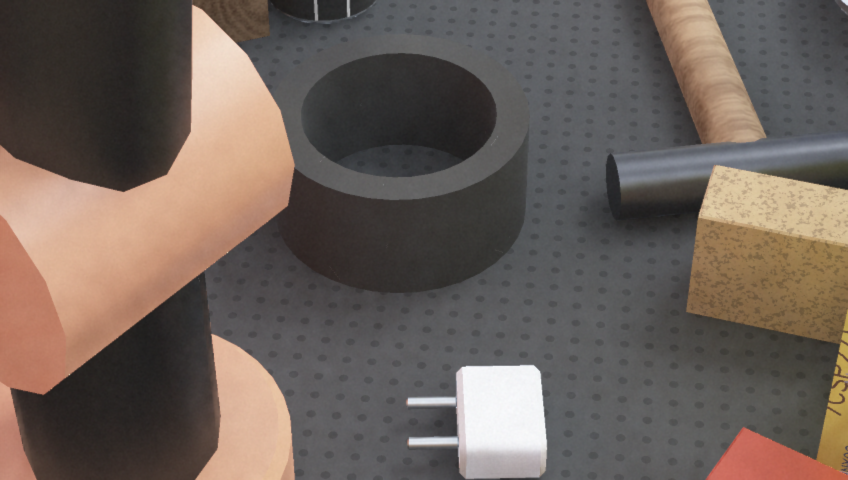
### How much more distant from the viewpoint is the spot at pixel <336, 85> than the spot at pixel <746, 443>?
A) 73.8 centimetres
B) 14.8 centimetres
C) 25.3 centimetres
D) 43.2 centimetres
B

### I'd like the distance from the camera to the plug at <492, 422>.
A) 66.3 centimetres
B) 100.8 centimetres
A

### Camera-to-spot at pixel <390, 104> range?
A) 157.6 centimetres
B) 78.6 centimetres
B

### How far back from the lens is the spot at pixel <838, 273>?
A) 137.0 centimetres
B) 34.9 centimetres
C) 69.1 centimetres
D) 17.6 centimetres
C

